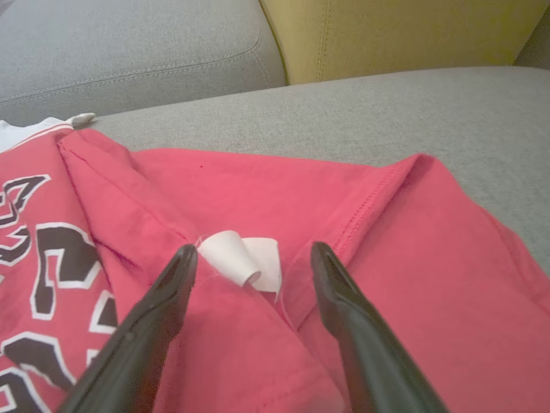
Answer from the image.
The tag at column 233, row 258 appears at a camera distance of 110 mm.
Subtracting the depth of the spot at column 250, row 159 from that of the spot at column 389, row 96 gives 63 mm.
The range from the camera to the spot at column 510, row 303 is 126 mm.
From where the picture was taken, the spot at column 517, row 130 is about 212 mm away.
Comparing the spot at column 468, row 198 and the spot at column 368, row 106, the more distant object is the spot at column 368, row 106.
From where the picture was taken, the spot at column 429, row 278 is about 135 mm away.
